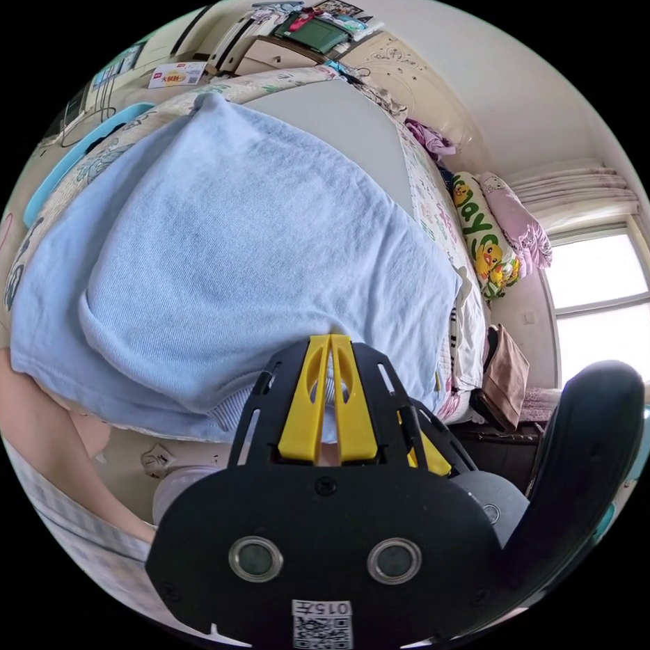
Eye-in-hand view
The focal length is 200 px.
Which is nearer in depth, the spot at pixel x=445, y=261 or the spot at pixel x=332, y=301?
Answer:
the spot at pixel x=332, y=301
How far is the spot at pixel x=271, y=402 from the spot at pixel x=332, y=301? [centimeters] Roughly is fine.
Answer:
13cm
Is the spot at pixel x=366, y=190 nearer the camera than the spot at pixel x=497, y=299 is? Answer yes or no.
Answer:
yes
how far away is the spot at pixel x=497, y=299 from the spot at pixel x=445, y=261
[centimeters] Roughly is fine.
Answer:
154cm
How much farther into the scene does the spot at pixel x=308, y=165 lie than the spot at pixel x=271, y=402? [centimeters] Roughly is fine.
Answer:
10cm
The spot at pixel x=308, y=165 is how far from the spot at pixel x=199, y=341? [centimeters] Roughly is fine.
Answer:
21cm
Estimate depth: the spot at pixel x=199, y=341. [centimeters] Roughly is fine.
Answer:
12cm
